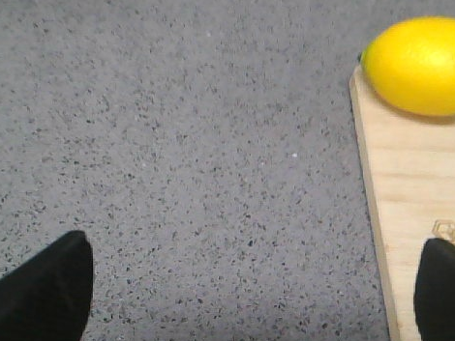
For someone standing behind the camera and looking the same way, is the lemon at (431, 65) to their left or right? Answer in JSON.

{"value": "right"}

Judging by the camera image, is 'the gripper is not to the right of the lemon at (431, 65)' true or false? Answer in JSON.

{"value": "true"}

